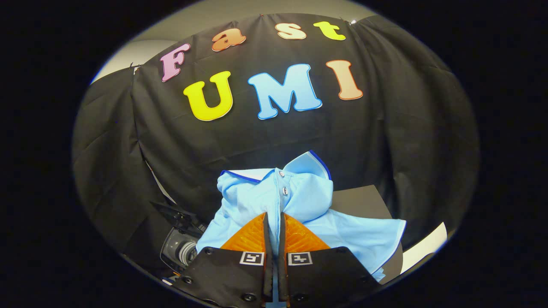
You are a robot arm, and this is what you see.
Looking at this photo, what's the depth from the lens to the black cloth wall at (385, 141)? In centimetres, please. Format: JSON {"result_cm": 69.7}
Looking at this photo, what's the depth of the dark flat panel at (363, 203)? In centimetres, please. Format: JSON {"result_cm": 24.6}
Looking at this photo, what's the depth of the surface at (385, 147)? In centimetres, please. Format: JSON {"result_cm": 70.5}
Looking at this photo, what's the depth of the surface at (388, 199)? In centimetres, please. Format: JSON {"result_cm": 70.8}
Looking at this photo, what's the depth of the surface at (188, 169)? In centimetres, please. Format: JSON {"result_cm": 78.7}
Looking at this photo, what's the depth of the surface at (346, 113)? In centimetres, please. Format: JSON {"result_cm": 69.1}
